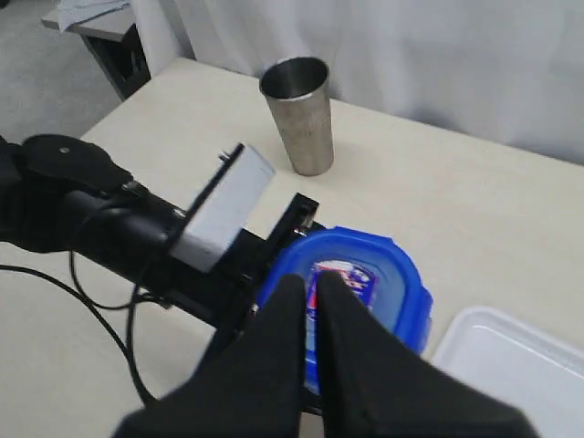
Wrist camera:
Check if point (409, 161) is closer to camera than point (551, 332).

nope

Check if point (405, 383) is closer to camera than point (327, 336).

yep

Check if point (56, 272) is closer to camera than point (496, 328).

nope

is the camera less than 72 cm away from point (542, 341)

yep

